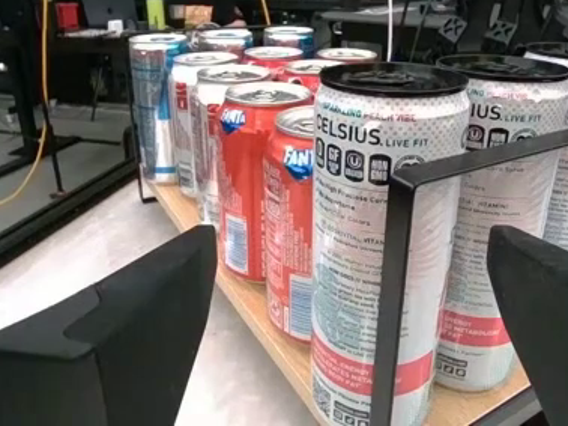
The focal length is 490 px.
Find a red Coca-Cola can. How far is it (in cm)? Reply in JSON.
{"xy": [256, 101], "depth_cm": 28.1}
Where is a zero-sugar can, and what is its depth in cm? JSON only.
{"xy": [289, 157], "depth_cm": 22.9}
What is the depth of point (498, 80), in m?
0.186
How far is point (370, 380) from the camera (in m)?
0.195
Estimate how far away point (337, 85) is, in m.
0.165
